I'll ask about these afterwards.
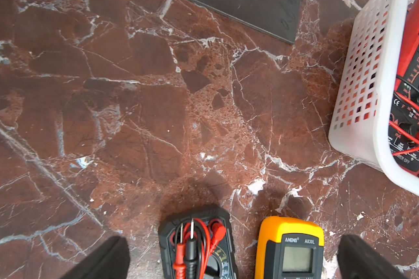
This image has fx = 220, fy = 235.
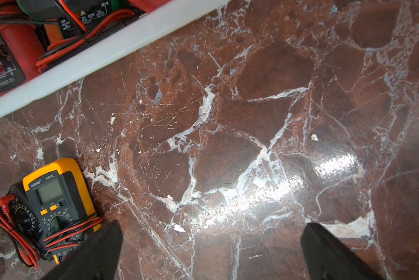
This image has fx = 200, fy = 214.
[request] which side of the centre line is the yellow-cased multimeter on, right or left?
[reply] Left
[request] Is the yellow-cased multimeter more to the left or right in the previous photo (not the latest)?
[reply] Right
